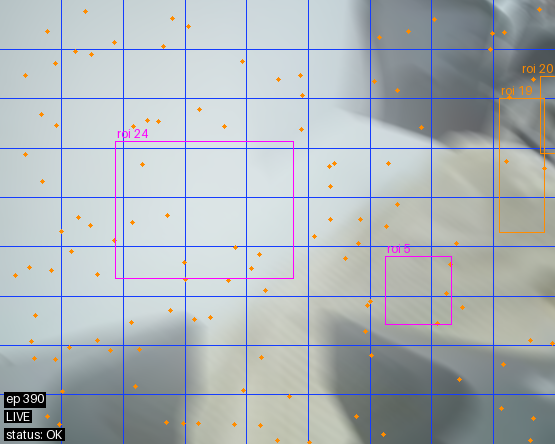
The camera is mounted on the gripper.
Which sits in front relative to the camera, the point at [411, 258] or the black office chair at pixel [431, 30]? The point at [411, 258].
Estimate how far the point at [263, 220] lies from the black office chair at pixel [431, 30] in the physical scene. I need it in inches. 34.5 inches.
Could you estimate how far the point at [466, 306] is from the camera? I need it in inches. 7.7 inches.
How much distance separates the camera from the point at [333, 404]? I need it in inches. 6.7 inches.
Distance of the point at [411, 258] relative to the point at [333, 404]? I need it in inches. 6.1 inches.
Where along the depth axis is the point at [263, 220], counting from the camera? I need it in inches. 12.3 inches.
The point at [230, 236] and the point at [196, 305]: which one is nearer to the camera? The point at [196, 305].
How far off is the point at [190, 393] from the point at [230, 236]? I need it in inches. 8.8 inches.
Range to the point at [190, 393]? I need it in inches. 3.4 inches.
